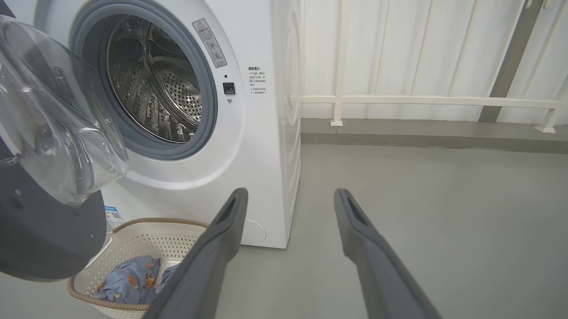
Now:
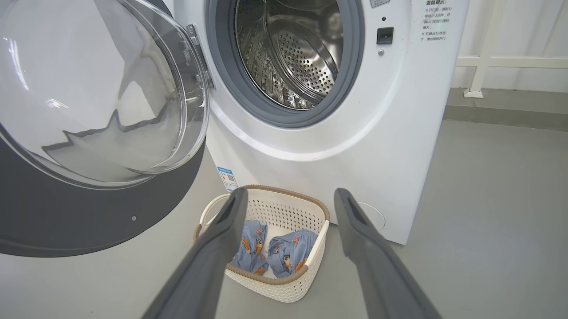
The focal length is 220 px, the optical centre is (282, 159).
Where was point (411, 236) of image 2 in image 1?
[289, 240]
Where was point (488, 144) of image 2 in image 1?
[347, 159]
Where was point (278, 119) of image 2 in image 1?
[159, 152]
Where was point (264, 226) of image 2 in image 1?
[157, 259]
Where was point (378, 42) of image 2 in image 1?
[225, 93]
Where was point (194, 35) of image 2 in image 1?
[63, 76]
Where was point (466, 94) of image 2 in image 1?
[331, 123]
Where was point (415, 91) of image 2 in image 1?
[256, 127]
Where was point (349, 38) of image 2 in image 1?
[203, 89]
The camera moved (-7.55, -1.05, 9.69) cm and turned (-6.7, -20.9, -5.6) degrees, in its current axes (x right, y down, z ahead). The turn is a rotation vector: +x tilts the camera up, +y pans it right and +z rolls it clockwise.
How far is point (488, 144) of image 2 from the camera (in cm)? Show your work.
In image 1: (347, 159)
Lens distortion: too large to triangulate
Depth ≈ 74.9 cm
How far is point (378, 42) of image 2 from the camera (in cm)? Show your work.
In image 1: (225, 93)
Lens distortion: small
Without the rotation = (225, 93) rotated by (6.7, 20.9, 5.6) degrees = (314, 64)
Shift in x = 314 - 378 = -64 px
Pixels from centre = 314 - 282 = 32 px
Depth = (focal length · move right - pixels from centre · move ahead) / shift = (220 · (-7.55) - 32 · 9.69) / (-64) = (-1661 - 310.08) / (-64) = -1971.08 / (-64) = 30.8 cm
